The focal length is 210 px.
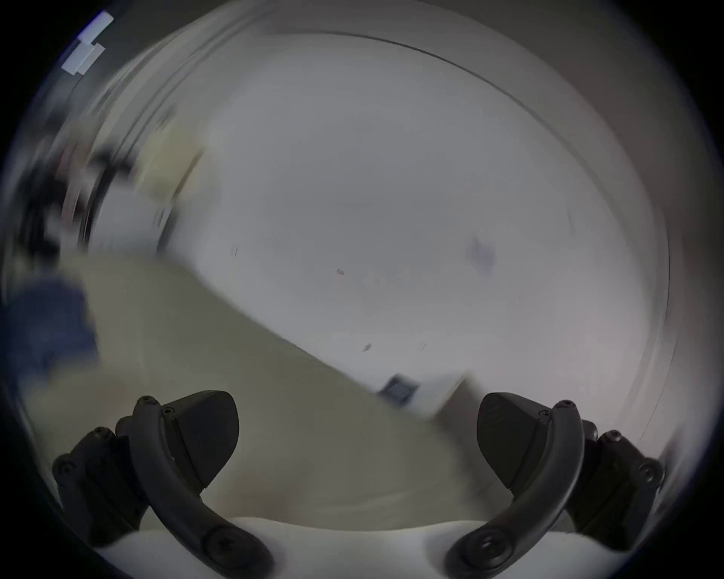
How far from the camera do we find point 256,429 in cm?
42.6

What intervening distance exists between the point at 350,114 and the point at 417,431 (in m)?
1.90

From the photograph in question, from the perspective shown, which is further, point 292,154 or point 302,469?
point 292,154

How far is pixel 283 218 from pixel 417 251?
79.0cm

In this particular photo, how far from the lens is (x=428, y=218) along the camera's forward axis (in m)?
1.15

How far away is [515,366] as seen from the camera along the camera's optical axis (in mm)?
1182

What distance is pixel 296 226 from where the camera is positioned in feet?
3.74

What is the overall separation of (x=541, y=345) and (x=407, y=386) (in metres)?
1.06

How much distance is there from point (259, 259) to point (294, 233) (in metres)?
0.26

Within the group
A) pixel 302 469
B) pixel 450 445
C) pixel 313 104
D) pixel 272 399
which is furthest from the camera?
pixel 313 104

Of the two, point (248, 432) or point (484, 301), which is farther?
point (484, 301)

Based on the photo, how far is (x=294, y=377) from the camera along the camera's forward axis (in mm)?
798

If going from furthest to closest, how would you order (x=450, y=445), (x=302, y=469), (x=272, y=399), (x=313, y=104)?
(x=313, y=104), (x=450, y=445), (x=272, y=399), (x=302, y=469)

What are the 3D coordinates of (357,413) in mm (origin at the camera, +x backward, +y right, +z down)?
(-793, -19, 509)

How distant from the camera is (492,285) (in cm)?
117.0

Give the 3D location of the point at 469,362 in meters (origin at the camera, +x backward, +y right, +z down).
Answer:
(-1.176, 0.667, 0.449)

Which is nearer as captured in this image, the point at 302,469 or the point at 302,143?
the point at 302,469

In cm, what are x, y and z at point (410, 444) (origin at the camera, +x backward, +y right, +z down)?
(-72.3, 20.1, 63.7)

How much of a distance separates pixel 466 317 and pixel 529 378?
2.613 feet

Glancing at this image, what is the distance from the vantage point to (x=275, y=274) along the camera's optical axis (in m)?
1.14

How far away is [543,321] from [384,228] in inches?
51.89

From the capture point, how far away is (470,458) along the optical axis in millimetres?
626

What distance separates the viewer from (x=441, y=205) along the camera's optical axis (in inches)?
45.29
